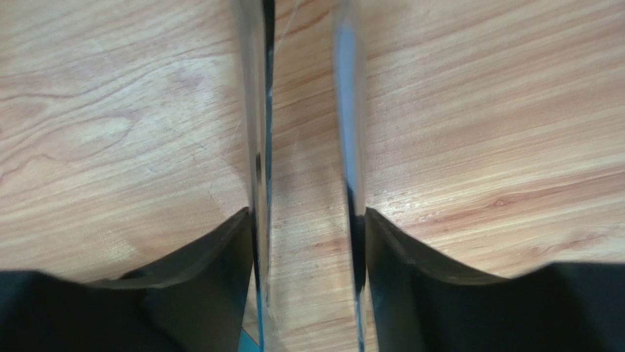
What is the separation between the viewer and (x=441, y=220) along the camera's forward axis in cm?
17.0

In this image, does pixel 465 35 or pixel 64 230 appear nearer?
pixel 465 35

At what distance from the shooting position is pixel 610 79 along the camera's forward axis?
0.121 m

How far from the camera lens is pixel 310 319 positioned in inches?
9.36

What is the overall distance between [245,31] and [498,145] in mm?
117

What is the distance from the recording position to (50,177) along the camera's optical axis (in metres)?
0.139

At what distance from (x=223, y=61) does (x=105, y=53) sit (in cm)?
3.9

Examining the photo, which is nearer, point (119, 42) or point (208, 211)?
point (119, 42)

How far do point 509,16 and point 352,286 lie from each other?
17.1 centimetres

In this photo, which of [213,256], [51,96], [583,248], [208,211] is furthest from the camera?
[583,248]

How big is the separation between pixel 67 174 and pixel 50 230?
4.6 cm

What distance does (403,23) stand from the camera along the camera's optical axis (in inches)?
4.10

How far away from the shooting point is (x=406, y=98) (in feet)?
0.400

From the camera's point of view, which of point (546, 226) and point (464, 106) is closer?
point (464, 106)

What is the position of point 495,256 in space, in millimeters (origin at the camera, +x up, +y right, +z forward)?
(-51, 117, 195)

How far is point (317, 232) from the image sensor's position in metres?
0.172

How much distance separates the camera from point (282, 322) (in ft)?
0.785

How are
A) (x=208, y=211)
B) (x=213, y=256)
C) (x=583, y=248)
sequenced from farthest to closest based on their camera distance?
1. (x=583, y=248)
2. (x=208, y=211)
3. (x=213, y=256)

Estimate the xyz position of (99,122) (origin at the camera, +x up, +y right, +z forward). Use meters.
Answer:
(0.021, -0.082, 0.123)

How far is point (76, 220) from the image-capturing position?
0.518 ft

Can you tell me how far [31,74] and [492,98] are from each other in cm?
17.1

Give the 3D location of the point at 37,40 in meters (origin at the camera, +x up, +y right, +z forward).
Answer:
(0.044, -0.089, 0.102)

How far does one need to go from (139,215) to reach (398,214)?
133 mm
